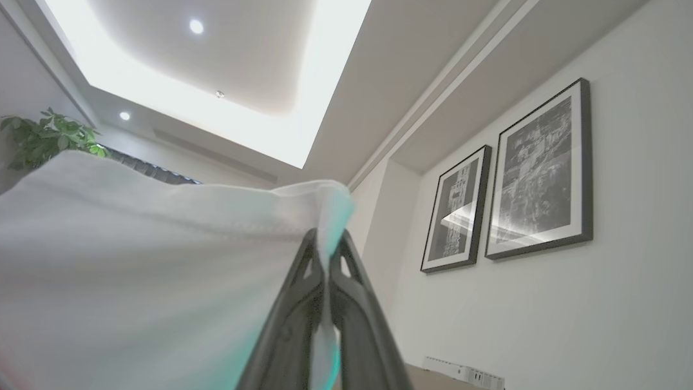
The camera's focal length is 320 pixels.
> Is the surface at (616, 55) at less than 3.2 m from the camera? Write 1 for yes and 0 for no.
1
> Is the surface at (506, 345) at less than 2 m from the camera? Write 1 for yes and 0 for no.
1
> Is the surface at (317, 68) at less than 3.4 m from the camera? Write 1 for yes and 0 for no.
1
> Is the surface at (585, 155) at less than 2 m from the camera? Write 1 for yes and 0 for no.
1
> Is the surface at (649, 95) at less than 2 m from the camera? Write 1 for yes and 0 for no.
1
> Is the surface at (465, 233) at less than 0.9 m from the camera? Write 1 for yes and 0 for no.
0
